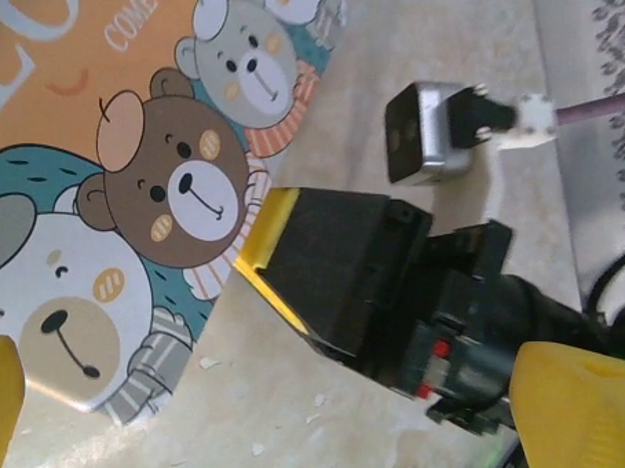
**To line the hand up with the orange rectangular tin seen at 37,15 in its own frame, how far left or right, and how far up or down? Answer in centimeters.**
5.6 cm to the left and 4.8 cm up

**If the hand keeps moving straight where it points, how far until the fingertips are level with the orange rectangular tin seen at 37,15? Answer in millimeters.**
65 mm

